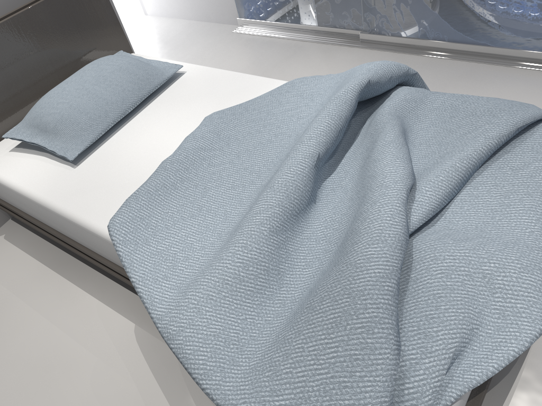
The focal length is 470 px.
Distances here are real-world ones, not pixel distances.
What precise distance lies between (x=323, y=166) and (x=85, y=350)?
3.60 feet

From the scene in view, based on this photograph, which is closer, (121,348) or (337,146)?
(337,146)

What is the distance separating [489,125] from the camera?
1372 mm

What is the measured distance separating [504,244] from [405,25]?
1.97m

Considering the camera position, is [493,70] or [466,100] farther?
[493,70]

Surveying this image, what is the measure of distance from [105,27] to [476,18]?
1920 millimetres

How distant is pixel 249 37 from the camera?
335 centimetres

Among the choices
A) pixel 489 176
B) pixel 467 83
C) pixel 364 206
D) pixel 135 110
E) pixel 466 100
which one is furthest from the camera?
pixel 467 83

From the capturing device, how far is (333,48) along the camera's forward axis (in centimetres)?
299

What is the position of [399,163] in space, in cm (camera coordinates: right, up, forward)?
(35, 11, 126)

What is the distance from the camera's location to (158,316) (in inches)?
48.0

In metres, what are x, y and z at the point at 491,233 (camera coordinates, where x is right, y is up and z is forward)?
(0.54, -0.08, 1.16)

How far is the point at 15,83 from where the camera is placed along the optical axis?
2117 mm

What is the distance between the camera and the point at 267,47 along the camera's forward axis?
318 centimetres

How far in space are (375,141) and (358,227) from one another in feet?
1.27

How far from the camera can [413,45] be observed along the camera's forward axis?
276 cm

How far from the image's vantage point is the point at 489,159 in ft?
4.48

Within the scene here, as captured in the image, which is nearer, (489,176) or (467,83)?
(489,176)

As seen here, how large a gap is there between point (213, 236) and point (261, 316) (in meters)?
0.33

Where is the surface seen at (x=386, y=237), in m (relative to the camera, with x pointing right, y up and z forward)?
(0.26, -0.08, 1.07)

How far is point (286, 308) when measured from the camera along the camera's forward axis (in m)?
1.13

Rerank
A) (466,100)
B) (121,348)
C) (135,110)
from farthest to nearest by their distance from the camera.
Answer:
(135,110)
(121,348)
(466,100)

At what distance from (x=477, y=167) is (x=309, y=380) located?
30.7 inches
